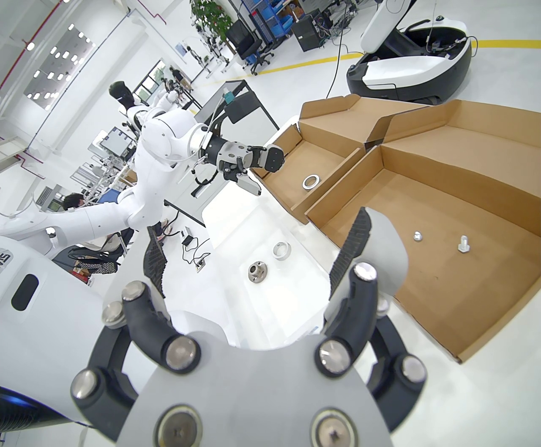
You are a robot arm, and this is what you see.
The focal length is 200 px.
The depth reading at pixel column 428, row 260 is 31.1 cm.
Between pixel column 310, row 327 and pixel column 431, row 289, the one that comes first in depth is pixel column 431, row 289.
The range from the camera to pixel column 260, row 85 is 373.6 cm.
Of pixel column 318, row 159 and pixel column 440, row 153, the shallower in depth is pixel column 440, row 153.
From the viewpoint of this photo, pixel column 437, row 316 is 26.9 cm away.
